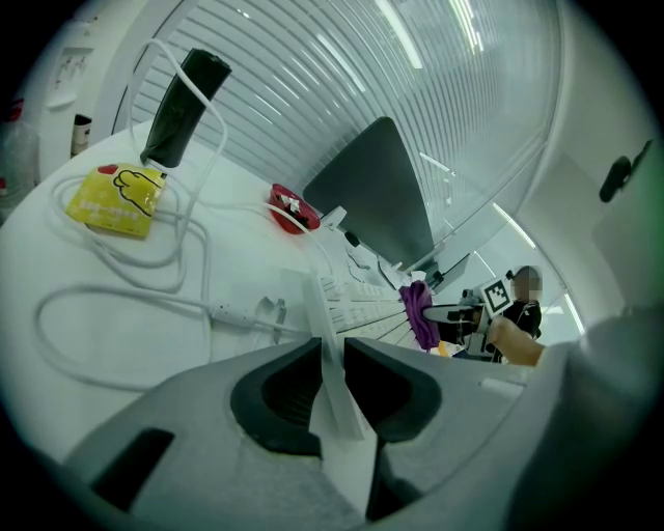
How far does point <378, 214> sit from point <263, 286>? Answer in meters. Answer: 0.385
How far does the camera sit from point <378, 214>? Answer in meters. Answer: 0.425
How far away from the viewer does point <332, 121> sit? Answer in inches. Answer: 9.8
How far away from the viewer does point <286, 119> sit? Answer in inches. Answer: 8.7
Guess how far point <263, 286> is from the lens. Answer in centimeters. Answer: 13.2
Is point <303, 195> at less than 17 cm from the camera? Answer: no
